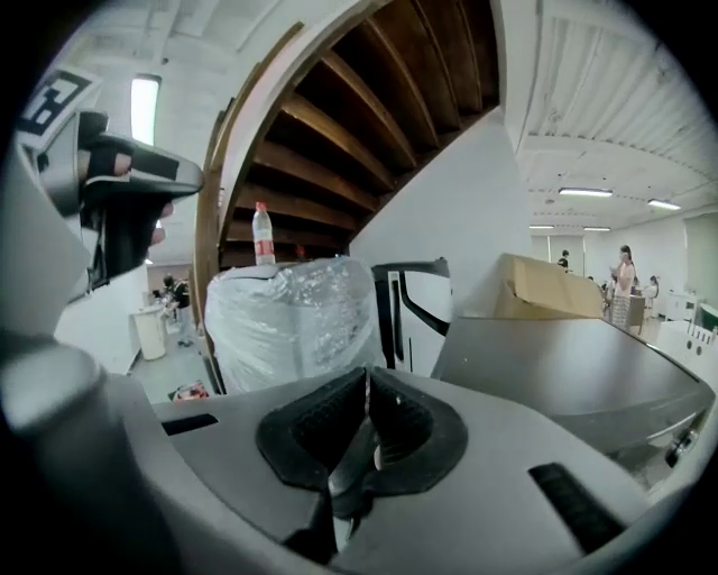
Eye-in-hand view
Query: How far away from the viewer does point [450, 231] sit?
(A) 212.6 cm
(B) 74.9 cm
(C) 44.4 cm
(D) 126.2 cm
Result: D
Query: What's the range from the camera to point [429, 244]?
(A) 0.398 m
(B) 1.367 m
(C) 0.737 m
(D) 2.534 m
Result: B
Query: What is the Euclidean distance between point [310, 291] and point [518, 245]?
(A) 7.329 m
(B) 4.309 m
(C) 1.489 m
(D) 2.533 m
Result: C
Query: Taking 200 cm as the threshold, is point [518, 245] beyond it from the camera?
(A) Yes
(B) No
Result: B
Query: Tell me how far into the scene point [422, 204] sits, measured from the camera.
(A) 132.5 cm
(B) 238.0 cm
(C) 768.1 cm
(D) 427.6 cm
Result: A
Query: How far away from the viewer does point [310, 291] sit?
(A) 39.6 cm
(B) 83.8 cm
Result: A
